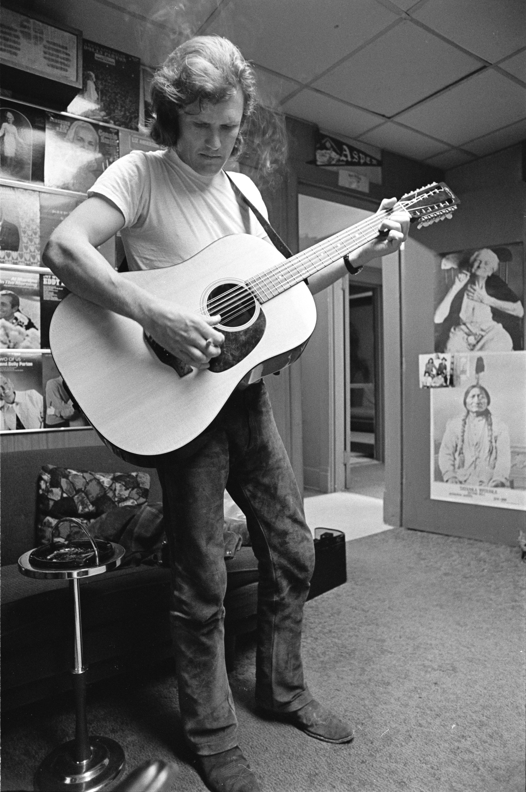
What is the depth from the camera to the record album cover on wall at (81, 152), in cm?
157.4
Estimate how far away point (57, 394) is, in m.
1.662
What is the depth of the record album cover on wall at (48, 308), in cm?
163.9
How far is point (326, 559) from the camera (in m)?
1.800
